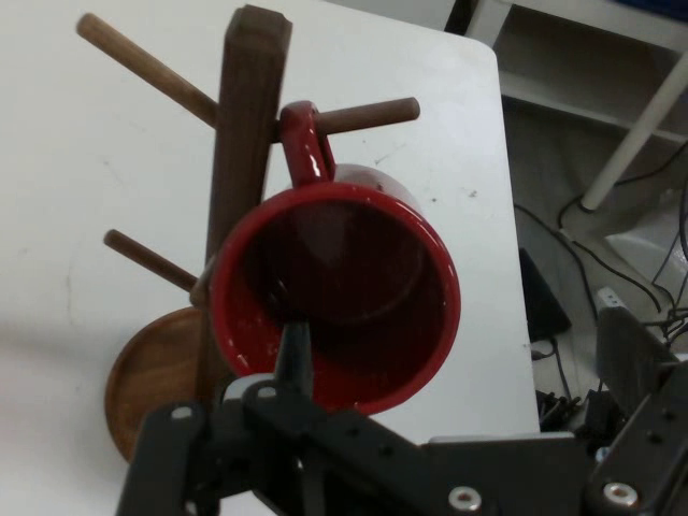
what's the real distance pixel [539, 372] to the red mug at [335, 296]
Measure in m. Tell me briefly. Best guess: 0.903 m.
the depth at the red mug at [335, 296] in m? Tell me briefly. Looks like 0.326 m.
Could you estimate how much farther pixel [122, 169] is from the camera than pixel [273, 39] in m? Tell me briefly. 0.340 m behind.
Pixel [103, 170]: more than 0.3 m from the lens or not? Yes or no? yes
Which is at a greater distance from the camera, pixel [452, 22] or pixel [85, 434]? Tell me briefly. The farther one is pixel [452, 22].
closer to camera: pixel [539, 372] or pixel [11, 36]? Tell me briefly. Going with pixel [11, 36].
